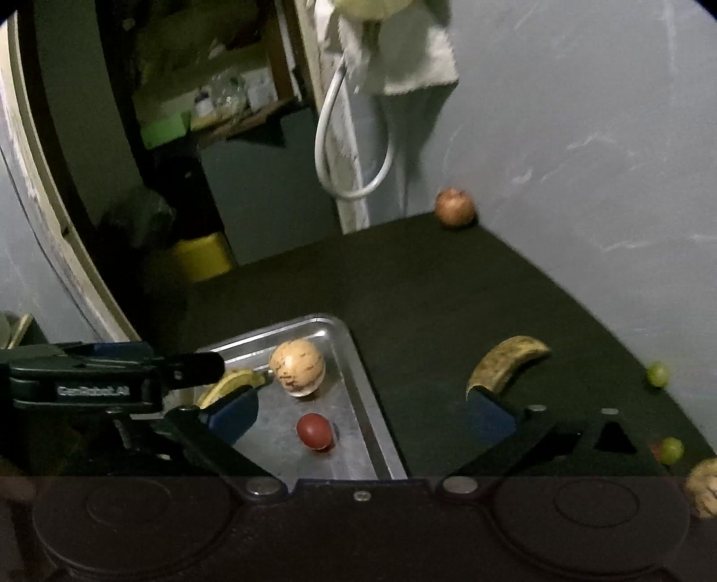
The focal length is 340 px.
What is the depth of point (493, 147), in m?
0.414
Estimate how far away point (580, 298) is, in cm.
35.4
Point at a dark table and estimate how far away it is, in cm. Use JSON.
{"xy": [425, 291], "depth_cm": 41.4}
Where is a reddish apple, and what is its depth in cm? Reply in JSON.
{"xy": [455, 207], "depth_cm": 48.3}
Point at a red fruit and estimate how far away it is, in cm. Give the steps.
Position in the image: (315, 430)
Opposite edges: (300, 439), (330, 424)
Size in pixels = √((330 − 300)² + (439 − 424)²) = 34 px
Physical size ≈ 2.8 cm
Distance = focal length × physical size ÷ size in pixels = 340 × 2.8 ÷ 34 = 28.0 cm
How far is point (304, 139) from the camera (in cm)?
102.4
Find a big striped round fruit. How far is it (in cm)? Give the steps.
Position in the image: (297, 367)
Opposite edges: (279, 345), (318, 387)
Size in pixels = √((318 − 279)² + (387 − 345)²) = 57 px
Physical size ≈ 5.3 cm
Distance = focal length × physical size ÷ size in pixels = 340 × 5.3 ÷ 57 = 31.6 cm
